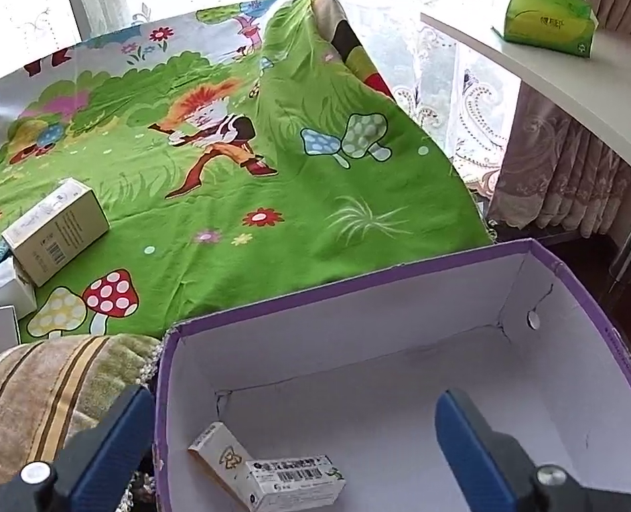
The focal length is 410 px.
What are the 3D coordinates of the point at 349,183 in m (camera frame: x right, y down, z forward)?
(0.031, -0.064, 0.362)

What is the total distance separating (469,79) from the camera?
86.6cm

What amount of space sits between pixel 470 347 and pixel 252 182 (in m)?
0.268

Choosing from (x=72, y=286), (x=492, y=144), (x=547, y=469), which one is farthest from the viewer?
(x=492, y=144)

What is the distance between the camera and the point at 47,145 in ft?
1.854

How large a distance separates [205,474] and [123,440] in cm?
20.6

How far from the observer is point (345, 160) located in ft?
1.311

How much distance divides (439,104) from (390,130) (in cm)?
54.1

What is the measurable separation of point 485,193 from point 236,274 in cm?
95.1

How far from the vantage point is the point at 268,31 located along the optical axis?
1.735ft

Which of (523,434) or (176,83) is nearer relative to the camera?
(523,434)

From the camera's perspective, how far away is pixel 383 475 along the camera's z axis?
0.955ft

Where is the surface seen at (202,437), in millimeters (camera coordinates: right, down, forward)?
(-77, 125, 257)

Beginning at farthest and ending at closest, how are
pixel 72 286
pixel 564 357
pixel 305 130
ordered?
pixel 305 130, pixel 72 286, pixel 564 357

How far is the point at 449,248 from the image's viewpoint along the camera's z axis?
0.321 m

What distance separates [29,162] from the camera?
540 mm

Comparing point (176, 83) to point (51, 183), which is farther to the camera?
point (176, 83)

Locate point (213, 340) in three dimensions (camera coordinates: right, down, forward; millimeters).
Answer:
(-75, 62, 292)

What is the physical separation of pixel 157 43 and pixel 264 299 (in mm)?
579

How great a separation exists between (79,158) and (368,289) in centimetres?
46.5

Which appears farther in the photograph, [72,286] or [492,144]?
[492,144]

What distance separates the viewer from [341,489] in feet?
0.880

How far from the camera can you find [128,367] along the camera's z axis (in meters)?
0.235
